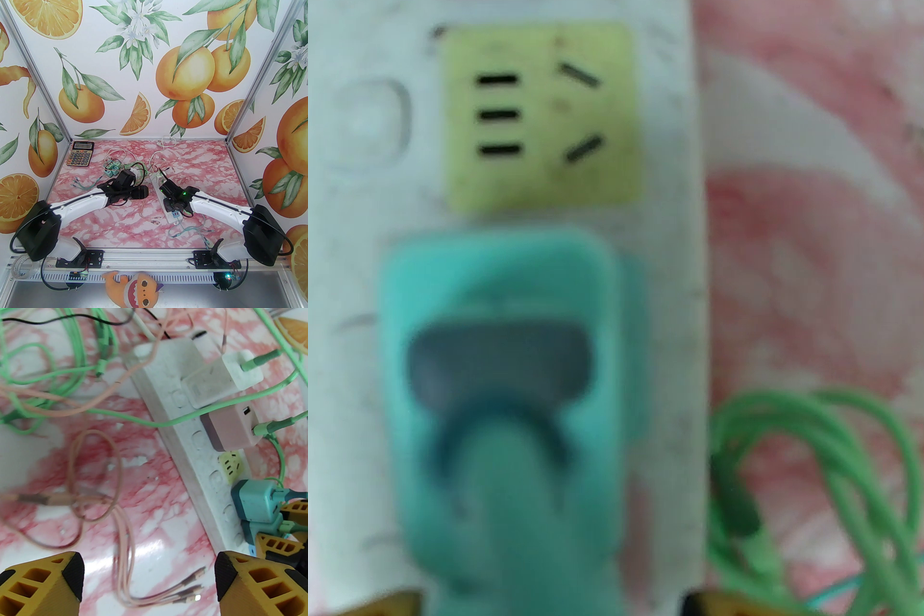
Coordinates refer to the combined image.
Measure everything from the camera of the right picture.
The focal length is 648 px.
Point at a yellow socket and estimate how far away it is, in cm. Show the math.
Position in the image: (542, 116)
Opposite edges: (442, 121), (637, 109)
Size in pixels = √((637 − 442)² + (121 − 109)²) = 195 px
Physical size ≈ 3.4 cm
Depth = focal length × physical size / size in pixels = 648 × 3.4 / 195 = 11.3 cm
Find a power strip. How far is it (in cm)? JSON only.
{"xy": [316, 279], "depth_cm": 10.8}
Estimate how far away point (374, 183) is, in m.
0.107
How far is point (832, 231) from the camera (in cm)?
14.3
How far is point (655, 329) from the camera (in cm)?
11.3
